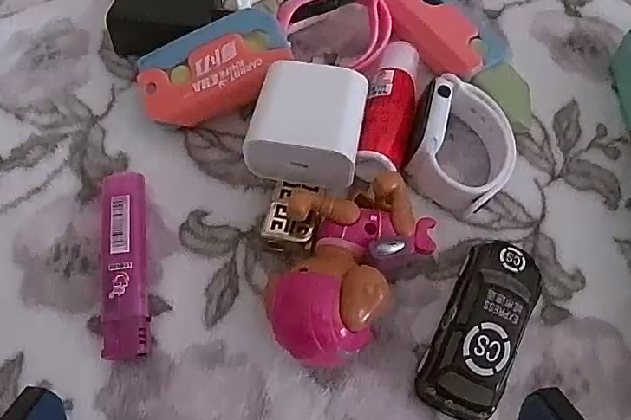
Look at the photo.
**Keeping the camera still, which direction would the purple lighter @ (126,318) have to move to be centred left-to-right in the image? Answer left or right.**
right

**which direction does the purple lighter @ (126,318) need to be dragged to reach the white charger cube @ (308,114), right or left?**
right

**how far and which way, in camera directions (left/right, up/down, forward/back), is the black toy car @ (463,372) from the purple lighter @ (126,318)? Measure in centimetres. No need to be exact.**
right 12 centimeters, then down 2 centimeters, then back 3 centimeters

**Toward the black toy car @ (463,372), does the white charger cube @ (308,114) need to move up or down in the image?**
down

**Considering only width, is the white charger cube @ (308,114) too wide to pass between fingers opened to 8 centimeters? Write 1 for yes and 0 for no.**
0

